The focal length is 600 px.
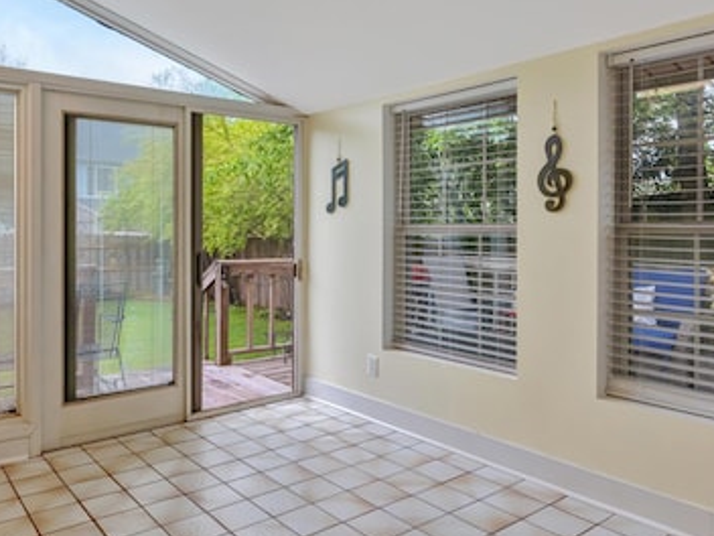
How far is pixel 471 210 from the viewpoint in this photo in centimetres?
338

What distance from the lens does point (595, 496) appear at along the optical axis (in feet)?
9.21

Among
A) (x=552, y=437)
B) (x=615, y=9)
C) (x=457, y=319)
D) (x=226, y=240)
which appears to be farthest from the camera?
(x=226, y=240)

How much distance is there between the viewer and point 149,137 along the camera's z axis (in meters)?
3.39

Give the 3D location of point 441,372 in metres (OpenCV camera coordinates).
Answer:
(0.45, 0.57, 3.43)

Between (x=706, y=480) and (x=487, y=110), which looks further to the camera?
(x=487, y=110)

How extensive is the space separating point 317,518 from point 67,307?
1739 mm

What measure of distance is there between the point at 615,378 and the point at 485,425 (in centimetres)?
69

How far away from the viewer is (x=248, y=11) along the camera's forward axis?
291 centimetres

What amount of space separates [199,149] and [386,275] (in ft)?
4.62

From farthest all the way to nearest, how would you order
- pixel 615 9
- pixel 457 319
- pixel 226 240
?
1. pixel 226 240
2. pixel 457 319
3. pixel 615 9

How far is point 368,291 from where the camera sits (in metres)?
3.84

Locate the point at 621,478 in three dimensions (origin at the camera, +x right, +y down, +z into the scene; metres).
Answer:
(1.09, 0.88, 2.73)

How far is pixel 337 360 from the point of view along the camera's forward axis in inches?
160

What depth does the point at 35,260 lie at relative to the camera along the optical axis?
291 cm

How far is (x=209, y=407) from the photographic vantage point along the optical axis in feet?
12.7

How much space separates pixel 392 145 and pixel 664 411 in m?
2.01

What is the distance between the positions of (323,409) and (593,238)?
2.07m

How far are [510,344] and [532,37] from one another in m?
1.51

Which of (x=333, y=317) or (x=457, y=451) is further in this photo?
(x=333, y=317)

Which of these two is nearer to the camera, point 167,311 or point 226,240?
point 167,311

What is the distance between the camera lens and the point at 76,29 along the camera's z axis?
3119mm

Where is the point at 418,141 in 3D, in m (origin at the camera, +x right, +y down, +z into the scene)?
(0.36, -0.77, 3.65)
